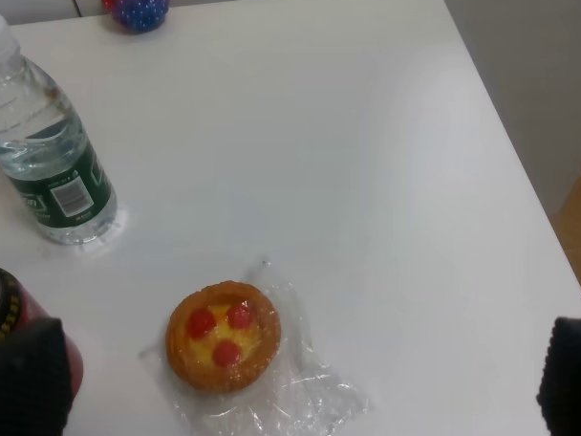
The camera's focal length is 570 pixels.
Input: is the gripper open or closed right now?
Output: it's open, with the two dark fingers far apart at the left and right edges.
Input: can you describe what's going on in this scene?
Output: a white table holds a small egg-tart-like pastry with three red spots, lying on a clear plastic wrapper. on the left there's a clear bottle with a green label and part of a dark red object, and something blue and red is cut off at the top. most of the right side of the table is empty.
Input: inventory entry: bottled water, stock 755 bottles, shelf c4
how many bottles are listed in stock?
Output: 755 bottles
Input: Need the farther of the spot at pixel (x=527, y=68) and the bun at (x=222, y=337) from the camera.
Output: The spot at pixel (x=527, y=68)
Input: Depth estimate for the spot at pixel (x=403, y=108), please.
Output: 21.5 inches
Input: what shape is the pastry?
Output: it's round, like a small tart.
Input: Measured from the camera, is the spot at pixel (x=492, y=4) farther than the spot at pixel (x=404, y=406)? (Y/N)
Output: Y
